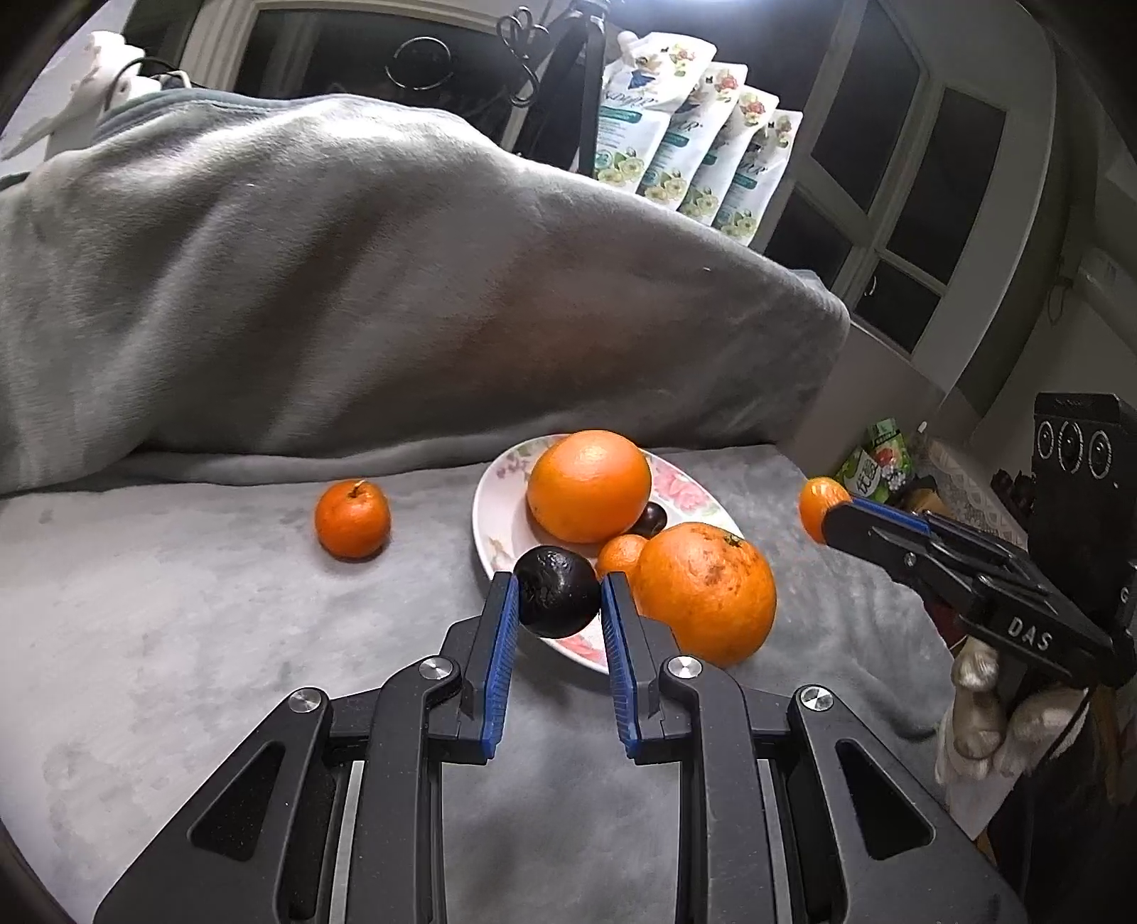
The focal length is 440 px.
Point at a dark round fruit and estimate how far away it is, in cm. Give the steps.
Position in the image: (558, 582)
Edges: (553, 546), (563, 637)
Span in pixels = sqrt((563 - 553)^2 + (637 - 546)^2) = 92 px
Actual span ≈ 2.6 cm
Distance from the camera = focal length * actual span / span in pixels = 440 * 2.6 / 92 = 12.4 cm
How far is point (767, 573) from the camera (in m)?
0.179
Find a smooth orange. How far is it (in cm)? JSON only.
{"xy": [590, 485], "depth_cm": 22.7}
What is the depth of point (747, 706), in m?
0.071
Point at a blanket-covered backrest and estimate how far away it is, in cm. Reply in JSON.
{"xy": [239, 290], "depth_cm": 14.8}
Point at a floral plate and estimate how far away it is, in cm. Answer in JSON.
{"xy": [507, 531], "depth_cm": 23.4}
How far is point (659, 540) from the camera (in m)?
0.192
